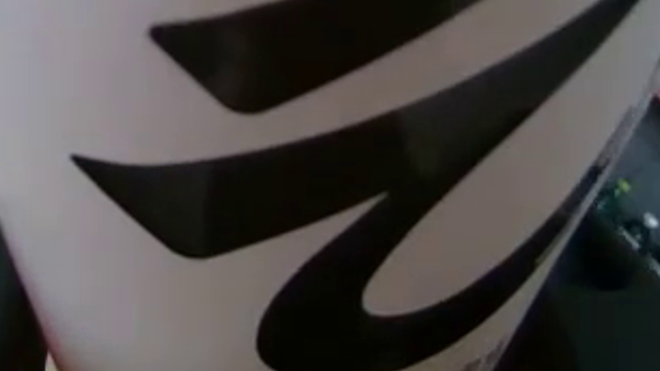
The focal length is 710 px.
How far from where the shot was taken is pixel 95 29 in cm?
4.7

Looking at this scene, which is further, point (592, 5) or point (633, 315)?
point (633, 315)

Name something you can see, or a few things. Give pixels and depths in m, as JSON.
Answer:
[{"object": "bottle", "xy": [331, 42], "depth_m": 0.049}]

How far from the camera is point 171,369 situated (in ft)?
0.24

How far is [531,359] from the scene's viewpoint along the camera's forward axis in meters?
0.09

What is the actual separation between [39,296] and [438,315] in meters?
0.04

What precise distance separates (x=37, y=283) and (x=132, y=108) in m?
0.03

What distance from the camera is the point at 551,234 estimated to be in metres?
0.07

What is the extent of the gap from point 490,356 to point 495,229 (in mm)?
25

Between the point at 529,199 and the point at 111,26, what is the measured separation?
0.04m

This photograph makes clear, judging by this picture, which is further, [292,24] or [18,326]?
[18,326]

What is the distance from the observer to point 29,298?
0.265 feet

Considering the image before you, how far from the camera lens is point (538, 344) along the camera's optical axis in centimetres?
8.8

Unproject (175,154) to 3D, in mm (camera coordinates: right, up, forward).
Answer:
(-12, 2, 54)

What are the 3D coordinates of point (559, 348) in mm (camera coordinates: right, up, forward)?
(24, -17, 84)

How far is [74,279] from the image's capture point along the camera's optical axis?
0.07 metres

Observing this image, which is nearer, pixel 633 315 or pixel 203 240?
pixel 203 240

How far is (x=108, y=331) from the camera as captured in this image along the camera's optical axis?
0.07 m
